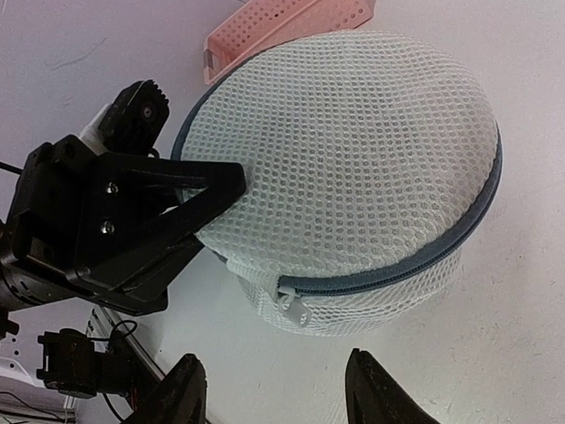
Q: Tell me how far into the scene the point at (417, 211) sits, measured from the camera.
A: Approximately 11.2 centimeters.
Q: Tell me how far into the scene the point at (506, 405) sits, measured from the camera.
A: Approximately 16.2 centimeters.
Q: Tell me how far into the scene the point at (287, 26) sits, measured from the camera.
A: Approximately 40.8 centimeters.
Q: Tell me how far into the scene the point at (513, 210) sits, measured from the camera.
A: Approximately 21.8 centimeters.
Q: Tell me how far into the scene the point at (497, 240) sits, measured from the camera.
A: Approximately 21.9 centimeters.
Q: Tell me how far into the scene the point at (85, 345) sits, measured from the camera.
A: Approximately 33.8 centimeters.
